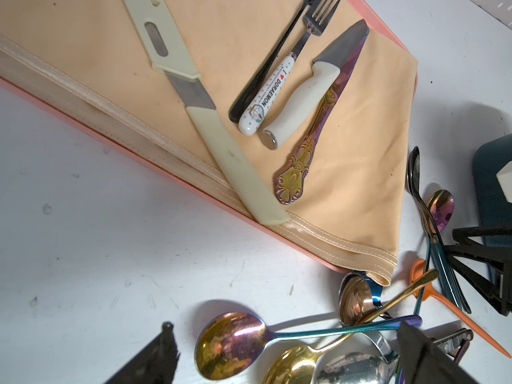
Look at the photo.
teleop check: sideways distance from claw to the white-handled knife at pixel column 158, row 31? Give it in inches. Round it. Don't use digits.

Left by four inches.

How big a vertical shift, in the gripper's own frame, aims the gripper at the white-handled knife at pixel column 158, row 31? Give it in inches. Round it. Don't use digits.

Up by five inches.

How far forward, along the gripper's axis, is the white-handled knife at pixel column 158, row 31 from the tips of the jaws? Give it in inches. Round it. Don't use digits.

Five inches.

